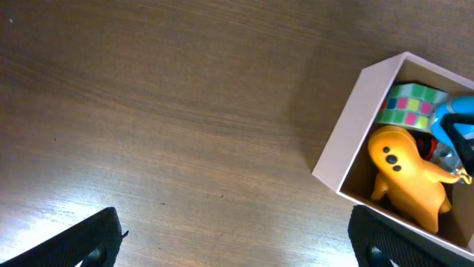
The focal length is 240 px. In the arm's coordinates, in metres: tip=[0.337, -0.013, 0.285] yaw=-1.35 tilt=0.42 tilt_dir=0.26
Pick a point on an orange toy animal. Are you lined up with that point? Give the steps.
Orange toy animal: at (407, 174)
Going straight down, the gripper lands at: (240, 148)
Offset right in the picture ≈ 0.227 m
Offset up in the picture ≈ -0.025 m
Picture right, in the arm's axes = (cos(yaw), sin(yaw)) = (cos(-1.35), sin(-1.35)) = (0.219, -0.976)
Picture up, in the arm's axes = (-sin(yaw), cos(yaw)) = (0.976, 0.219)
Move = offset right × picture right + offset up × picture up = 0.227 × (0.219, -0.976) + (-0.025) × (0.976, 0.219) = (0.025, -0.227) m
New position = tip + move = (0.337, -0.013) + (0.025, -0.227) = (0.362, -0.240) m
Length of the move = √(0.025² + (-0.227)²) = 0.228 m
Lined up (within 0.02 m)? 0.228 ≥ 0.02, so no
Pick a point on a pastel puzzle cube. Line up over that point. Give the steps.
Pastel puzzle cube: at (411, 105)
Going straight down, the gripper lands at: (240, 148)
Offset right in the picture ≈ 0.233 m
Offset up in the picture ≈ 0.068 m
Picture right, in the arm's axes = (cos(yaw), sin(yaw)) = (cos(-1.35), sin(-1.35)) = (0.219, -0.976)
Picture up, in the arm's axes = (-sin(yaw), cos(yaw)) = (0.976, 0.219)
Move = offset right × picture right + offset up × picture up = 0.233 × (0.219, -0.976) + 0.068 × (0.976, 0.219) = (0.117, -0.213) m
New position = tip + move = (0.337, -0.013) + (0.117, -0.213) = (0.454, -0.226) m
Length of the move = √(0.117² + (-0.213)²) = 0.243 m
Lined up to begin with (within 0.02 m)? 0.243 ≥ 0.02, so no
